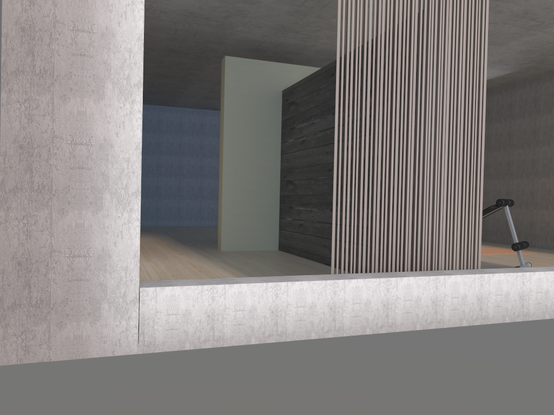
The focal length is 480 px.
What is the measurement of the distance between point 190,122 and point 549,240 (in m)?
7.75

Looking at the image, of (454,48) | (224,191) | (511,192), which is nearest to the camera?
(454,48)

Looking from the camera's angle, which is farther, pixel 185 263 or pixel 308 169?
pixel 308 169

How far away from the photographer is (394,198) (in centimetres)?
295

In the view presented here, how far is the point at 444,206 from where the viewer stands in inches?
121

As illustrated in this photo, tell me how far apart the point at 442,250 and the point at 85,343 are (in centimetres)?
216

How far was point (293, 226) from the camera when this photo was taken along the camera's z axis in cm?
598

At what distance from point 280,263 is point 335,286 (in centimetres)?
257

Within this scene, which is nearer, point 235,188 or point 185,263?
point 185,263

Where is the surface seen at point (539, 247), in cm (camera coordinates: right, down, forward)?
(416, 63, 762)

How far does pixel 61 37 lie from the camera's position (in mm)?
2093

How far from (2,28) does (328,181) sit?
11.6ft

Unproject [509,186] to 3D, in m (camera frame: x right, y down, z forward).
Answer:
(3.97, -0.36, 8.19)

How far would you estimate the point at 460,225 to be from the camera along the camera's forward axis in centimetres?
317

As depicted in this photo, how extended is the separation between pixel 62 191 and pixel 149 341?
800mm

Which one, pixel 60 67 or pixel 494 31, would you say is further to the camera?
pixel 494 31

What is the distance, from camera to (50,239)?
2098mm

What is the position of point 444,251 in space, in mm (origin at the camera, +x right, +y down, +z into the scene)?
(1076, 283, 3082)

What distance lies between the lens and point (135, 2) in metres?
2.20

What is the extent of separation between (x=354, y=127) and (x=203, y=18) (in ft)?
11.4

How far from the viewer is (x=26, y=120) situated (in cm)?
206

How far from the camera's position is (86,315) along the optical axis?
2.16 meters

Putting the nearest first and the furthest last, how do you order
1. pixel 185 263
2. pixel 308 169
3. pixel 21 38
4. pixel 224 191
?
pixel 21 38 → pixel 185 263 → pixel 308 169 → pixel 224 191
